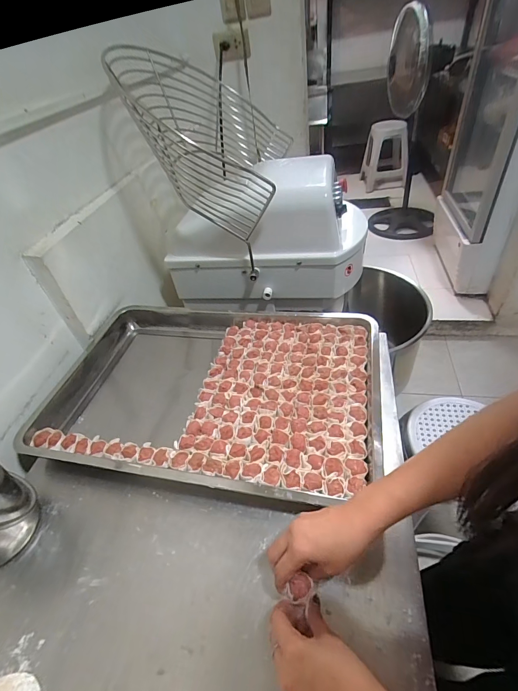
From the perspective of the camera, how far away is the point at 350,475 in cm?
47.3

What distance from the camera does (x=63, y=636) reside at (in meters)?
0.406

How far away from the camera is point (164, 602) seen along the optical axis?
42.1 cm

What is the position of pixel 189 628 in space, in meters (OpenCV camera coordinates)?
(-0.081, 0.330, 0.399)

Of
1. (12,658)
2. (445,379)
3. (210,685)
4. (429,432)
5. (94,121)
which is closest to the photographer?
(210,685)

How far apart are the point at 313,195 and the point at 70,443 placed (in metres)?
0.694

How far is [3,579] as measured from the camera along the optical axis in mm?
463

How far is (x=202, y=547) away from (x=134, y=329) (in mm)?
523

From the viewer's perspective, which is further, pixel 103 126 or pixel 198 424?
pixel 103 126

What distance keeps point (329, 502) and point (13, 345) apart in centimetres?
61.1

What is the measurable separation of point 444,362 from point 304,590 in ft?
4.876

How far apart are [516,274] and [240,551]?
5.344ft

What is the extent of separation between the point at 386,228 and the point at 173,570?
247.7 centimetres

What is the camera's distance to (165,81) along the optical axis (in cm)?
90.5

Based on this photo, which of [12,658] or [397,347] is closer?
[12,658]

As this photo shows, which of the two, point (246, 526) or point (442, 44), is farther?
point (442, 44)

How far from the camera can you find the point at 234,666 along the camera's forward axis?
0.369 m

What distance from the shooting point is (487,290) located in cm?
167.3

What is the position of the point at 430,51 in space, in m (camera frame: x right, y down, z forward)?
(0.707, -1.214, 1.412)

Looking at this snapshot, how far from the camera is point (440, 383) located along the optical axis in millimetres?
1542

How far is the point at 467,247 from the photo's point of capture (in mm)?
1571

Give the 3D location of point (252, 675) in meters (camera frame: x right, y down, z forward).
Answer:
(-0.007, 0.350, 0.363)

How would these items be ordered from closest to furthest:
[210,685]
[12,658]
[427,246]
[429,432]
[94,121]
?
[210,685]
[12,658]
[94,121]
[429,432]
[427,246]
